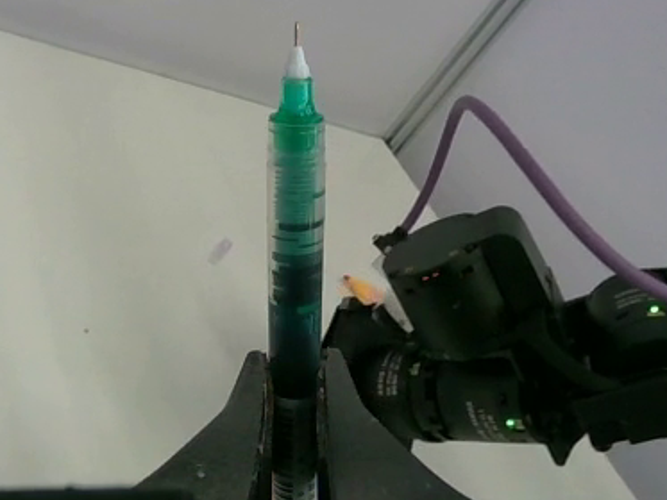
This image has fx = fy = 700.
Depth reading at the spot at pixel 512,13 in cm?
approximately 97.3 cm

Which object, the green pen located at 295,204 or the spot at pixel 111,229, has more distance to the camera?
the spot at pixel 111,229

Between the green pen located at 295,204 and the spot at pixel 151,145, how far is it in cm?
approximately 58.9 cm

